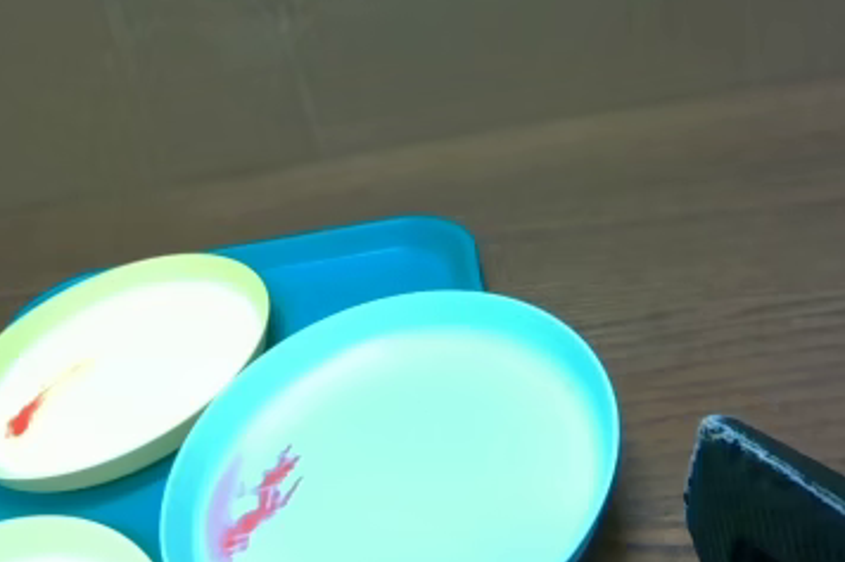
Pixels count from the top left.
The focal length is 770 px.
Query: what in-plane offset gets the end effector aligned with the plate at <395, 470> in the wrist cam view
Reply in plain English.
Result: Lining up the fingers on the plate at <395, 470> means moving them 3.2 cm right and 17.6 cm down.
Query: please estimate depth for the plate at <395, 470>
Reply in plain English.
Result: As far as I can tell, the plate at <395, 470> is 32.3 cm from the camera.
